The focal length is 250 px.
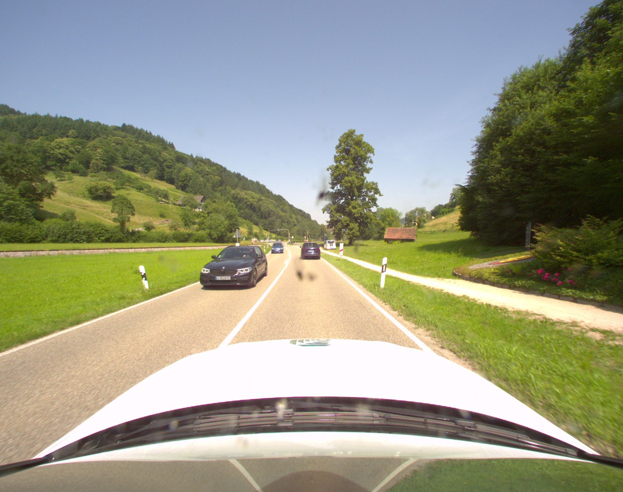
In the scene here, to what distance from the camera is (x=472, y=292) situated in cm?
772

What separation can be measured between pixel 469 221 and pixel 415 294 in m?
22.2

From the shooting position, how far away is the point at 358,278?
10.4 m

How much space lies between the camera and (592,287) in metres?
6.30

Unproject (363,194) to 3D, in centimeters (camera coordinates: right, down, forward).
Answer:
(1286, -1269, 6286)

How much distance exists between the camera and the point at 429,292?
7.45 meters

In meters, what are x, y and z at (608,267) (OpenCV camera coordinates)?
(7.64, 0.53, 6.64)

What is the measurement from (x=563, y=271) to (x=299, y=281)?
8.30 metres

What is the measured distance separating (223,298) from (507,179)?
59.7 ft

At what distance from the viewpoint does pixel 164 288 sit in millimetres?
8773

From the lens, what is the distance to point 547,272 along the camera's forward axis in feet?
24.5

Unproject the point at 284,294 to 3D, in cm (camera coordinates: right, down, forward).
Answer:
(-83, 147, 765)

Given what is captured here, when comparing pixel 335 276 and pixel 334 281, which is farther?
pixel 335 276

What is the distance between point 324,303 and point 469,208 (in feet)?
80.8

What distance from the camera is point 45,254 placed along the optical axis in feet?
104

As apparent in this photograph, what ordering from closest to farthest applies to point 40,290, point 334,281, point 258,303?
point 258,303, point 334,281, point 40,290

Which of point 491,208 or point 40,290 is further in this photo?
point 491,208

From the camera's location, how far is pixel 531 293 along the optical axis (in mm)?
7415

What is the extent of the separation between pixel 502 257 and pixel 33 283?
23976 millimetres

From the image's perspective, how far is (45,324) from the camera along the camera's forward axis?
4.95 metres

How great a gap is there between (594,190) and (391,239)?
4449 centimetres

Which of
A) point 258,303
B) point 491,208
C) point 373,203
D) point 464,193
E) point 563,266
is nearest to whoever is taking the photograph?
point 258,303

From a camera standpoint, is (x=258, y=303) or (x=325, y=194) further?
(x=325, y=194)
